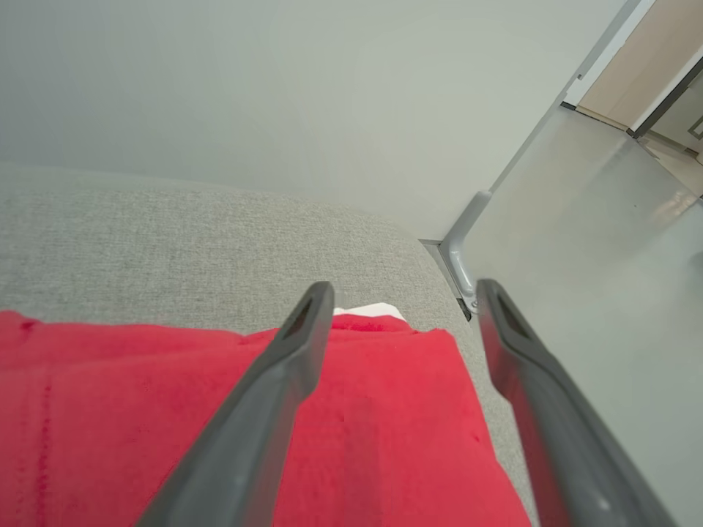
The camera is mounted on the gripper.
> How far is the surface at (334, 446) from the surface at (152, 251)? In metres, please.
Roughly 0.16 m.
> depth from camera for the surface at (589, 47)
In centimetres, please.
Roughly 55 cm.
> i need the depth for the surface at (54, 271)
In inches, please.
Roughly 8 in.
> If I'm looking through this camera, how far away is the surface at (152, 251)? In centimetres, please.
Roughly 23 cm.
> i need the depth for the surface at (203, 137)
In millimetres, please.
Roughly 519 mm.
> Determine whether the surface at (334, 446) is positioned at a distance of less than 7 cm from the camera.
No.
